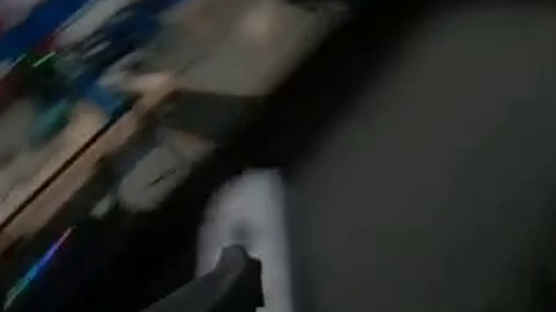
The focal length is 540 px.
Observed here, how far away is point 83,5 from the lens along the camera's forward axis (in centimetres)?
374.1

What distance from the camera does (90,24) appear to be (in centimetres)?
376.1

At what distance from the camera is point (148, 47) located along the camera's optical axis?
383.8cm

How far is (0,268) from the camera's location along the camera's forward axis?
1885 mm

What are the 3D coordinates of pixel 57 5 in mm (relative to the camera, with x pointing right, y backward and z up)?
(-1390, -3710, 956)

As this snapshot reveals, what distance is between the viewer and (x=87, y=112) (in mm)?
2184

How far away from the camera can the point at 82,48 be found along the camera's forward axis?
3.770 m

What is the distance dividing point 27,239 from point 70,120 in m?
0.524

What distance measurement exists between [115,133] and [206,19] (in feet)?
6.789

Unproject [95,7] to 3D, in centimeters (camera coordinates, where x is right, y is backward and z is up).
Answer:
(-116.9, -375.0, 96.4)

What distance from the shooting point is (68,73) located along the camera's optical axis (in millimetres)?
2327

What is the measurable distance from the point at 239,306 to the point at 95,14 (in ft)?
12.998

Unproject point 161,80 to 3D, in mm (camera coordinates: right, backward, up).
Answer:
(-436, -2168, 288)

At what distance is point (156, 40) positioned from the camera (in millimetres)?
3843

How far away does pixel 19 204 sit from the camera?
6.250 feet
